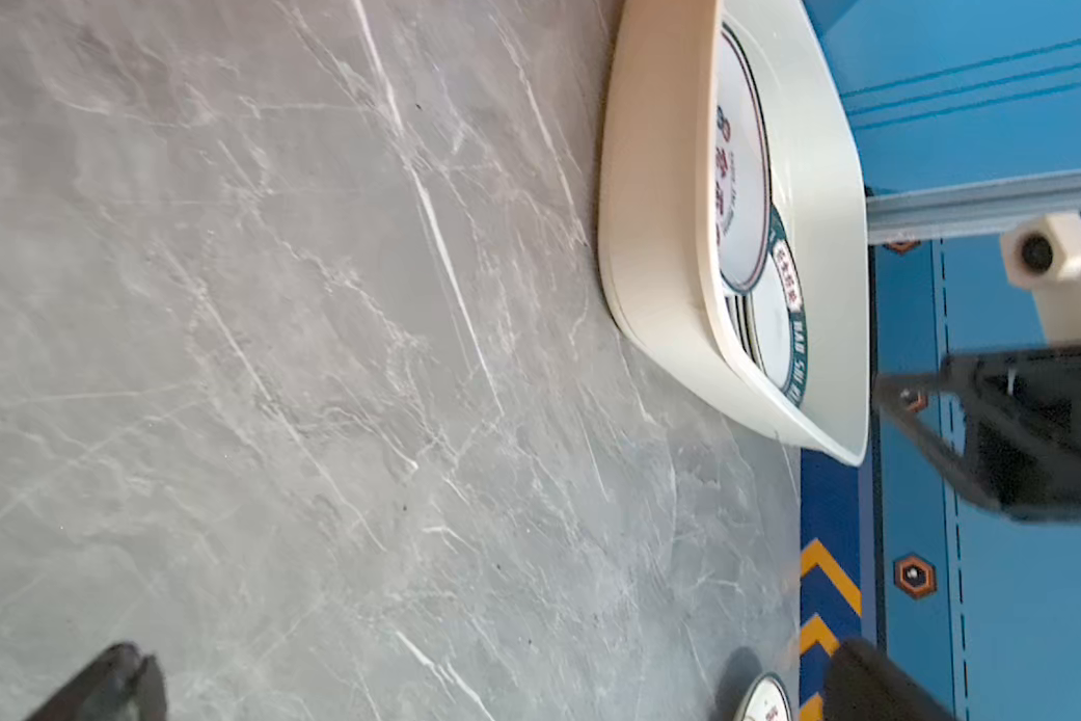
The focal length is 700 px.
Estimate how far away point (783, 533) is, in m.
0.763
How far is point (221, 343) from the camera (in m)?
0.248
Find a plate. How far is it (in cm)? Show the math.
Position in the image: (739, 159)
Opposite edges: (740, 43), (740, 291)
Size in pixels = 291 - 43 = 248 px
Actual size ≈ 19.3 cm
Depth = focal length · actual size / size in pixels = 700 · 19.3 / 248 = 54.5 cm
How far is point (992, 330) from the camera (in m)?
0.831
